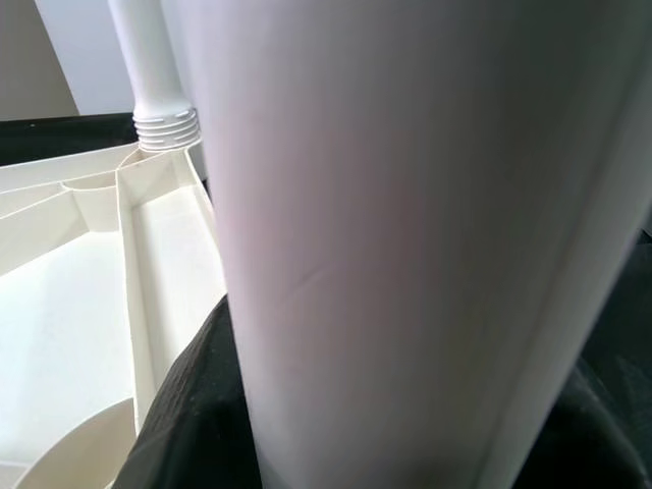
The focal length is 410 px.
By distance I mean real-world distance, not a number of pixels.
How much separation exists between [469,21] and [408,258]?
0.024 metres

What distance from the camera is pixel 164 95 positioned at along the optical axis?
325mm

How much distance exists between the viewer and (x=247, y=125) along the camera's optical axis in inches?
1.85

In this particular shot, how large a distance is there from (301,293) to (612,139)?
39mm

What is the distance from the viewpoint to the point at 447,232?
4.5cm

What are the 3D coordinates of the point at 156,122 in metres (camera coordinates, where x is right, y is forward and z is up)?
(-0.137, 0.331, 0.094)

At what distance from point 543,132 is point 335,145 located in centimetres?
2.1

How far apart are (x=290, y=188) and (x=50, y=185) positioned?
0.337 m

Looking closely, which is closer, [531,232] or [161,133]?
[531,232]

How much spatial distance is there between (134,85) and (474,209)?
13.57 inches

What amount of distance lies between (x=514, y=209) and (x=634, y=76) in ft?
0.055

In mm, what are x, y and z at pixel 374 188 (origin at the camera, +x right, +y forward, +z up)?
(5, 44, 5)

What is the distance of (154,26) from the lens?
0.306 m

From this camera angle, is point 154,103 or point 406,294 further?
point 154,103

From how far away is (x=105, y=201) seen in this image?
312 mm

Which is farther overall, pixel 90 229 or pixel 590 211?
pixel 90 229

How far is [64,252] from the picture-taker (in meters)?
0.296

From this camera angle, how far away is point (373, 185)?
0.043 metres

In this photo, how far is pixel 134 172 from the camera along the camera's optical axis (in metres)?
0.322

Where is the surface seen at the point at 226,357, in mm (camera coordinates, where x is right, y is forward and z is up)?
(-15, 61, -17)

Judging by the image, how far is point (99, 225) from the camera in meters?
0.314
